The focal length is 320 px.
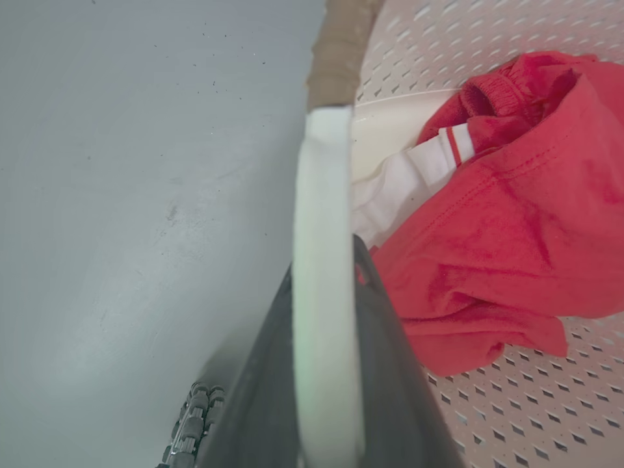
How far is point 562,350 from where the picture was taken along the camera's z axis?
0.719 feet

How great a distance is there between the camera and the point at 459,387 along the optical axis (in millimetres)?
224

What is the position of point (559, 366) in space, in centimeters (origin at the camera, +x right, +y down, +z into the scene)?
(18.5, 10.0, 22.2)

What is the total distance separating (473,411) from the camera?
8.23 inches

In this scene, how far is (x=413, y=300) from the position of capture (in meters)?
0.213

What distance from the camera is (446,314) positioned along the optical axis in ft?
0.713

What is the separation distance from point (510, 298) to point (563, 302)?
38mm

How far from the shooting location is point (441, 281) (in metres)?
0.211

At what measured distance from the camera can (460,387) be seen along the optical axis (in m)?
0.223

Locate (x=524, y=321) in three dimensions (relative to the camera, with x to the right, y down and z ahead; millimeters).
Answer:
(152, 63, 216)

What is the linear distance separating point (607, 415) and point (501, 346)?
0.075 m

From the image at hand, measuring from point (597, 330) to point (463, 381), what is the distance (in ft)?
0.389

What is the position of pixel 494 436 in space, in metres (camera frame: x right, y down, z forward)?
(0.117, 0.131, 0.197)

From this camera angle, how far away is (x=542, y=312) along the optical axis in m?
0.211

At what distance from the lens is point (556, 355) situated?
22.2 centimetres
